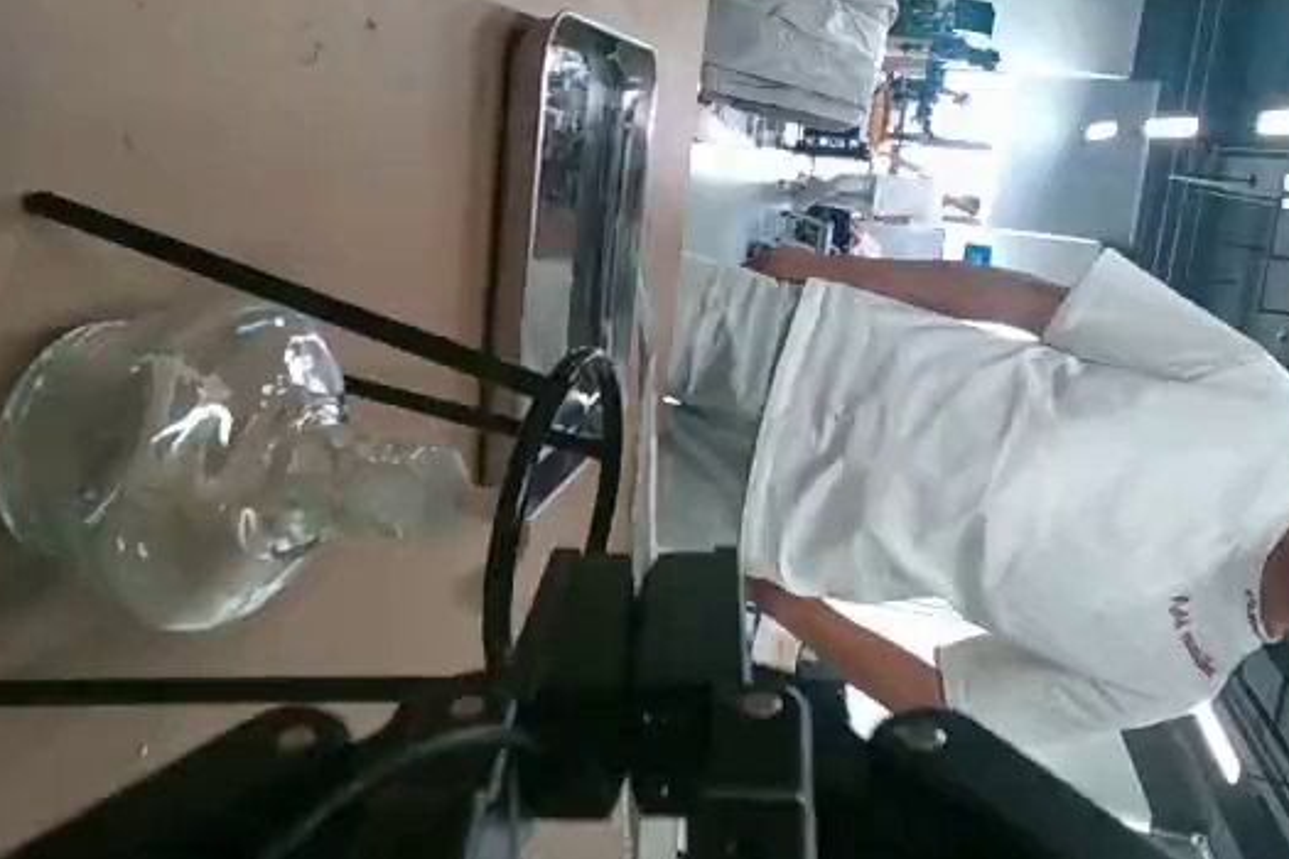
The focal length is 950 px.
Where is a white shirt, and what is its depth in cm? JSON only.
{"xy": [1093, 484], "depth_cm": 94.5}
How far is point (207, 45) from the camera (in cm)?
25.8
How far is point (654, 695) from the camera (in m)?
0.106
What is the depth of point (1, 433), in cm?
20.8
